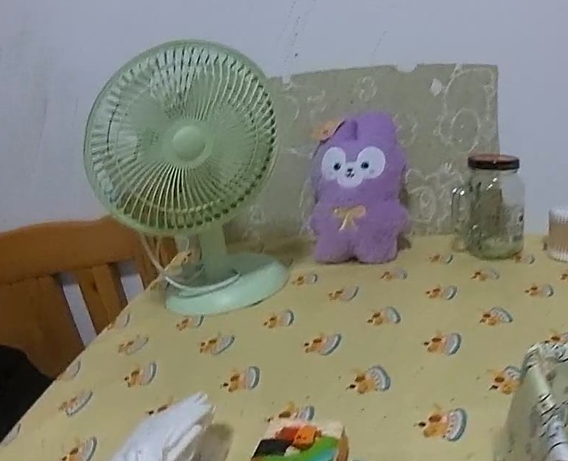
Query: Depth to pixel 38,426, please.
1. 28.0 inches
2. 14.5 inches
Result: 2
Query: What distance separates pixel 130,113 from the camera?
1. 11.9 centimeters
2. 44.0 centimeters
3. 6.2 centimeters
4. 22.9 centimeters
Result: 2
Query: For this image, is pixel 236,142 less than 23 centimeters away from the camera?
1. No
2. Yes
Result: 1
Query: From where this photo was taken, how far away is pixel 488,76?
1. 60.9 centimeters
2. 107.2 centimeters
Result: 1
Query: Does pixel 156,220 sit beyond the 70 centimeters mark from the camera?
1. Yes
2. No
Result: 2
